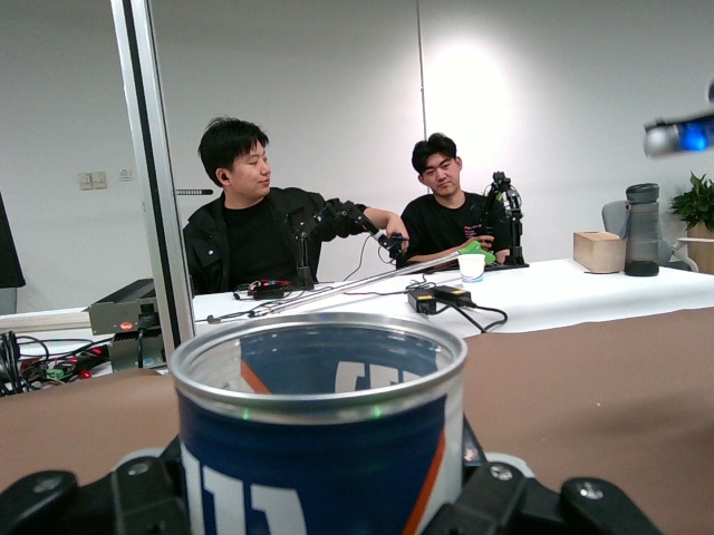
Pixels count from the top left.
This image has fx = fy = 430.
For this image, determine the depth of the can at x=324, y=440. Report lengths in millimeters. 93 mm
i need the depth for the metal post at x=152, y=178
Report lengths in millimeters. 585 mm
Farther one, the spot at x=231, y=214 or the spot at x=605, y=419? the spot at x=231, y=214
